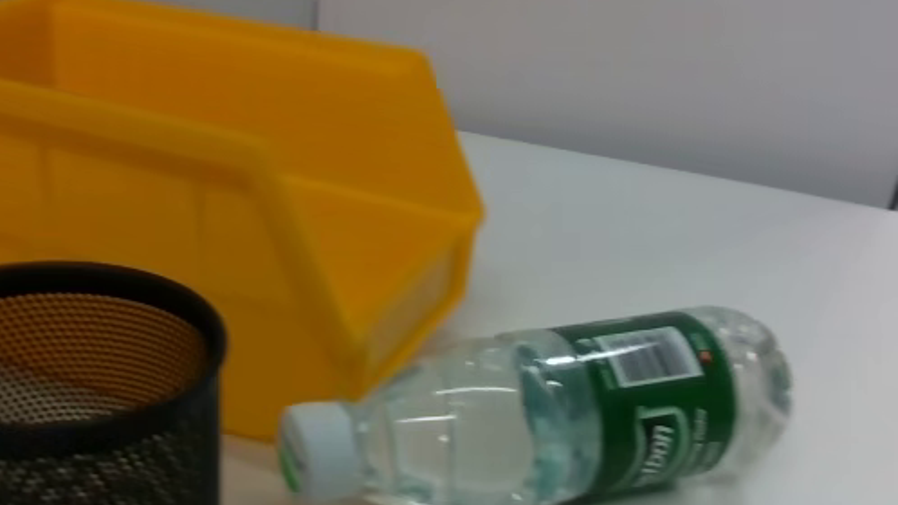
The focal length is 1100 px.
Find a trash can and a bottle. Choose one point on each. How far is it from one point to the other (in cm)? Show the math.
Trash can: pixel (45, 388), depth ≈ 29.7 cm
Bottle: pixel (527, 419), depth ≈ 35.5 cm
Difference in the image plane ≈ 14.2 cm
Depth difference = 35.5 - 29.7 = 5.8 cm
Total distance = sqrt(difference in the image plane^2 + depth difference^2) = sqrt(14.2^2 + 5.8^2) = 15.3 cm
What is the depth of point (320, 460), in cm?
33.7
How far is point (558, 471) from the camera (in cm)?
35.8
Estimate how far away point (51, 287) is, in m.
0.288
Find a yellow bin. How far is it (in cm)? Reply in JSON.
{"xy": [71, 103], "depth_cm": 36.0}
